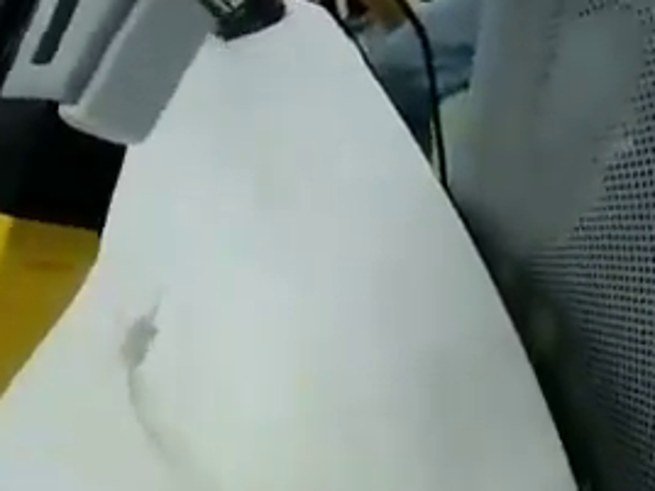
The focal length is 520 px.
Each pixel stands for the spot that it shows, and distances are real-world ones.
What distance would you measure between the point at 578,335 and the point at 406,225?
0.391ft

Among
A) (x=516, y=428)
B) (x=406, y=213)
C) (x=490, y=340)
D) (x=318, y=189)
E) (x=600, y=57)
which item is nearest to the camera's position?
(x=600, y=57)

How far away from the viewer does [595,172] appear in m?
0.192

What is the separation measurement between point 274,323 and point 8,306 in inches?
7.95

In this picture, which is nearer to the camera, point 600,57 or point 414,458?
point 600,57

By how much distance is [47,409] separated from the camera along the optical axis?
30.7cm

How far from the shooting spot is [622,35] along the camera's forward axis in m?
0.161

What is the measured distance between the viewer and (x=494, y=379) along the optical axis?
0.707 feet

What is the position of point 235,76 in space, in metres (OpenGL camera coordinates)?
(-0.097, 0.192, -0.555)

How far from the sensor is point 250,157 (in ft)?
1.364

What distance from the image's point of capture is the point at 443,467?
0.643ft

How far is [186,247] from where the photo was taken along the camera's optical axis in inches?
14.35

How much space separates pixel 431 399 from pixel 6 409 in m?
0.315

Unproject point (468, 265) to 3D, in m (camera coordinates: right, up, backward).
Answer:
(0.073, -0.008, -0.264)

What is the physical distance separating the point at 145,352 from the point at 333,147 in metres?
0.198

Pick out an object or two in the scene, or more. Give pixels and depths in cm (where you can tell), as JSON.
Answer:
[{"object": "clear plastic zip bag", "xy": [184, 455]}, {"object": "white worktop", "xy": [328, 318], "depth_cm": 27.3}]

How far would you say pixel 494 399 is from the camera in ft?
0.686

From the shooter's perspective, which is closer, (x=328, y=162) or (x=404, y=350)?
(x=404, y=350)
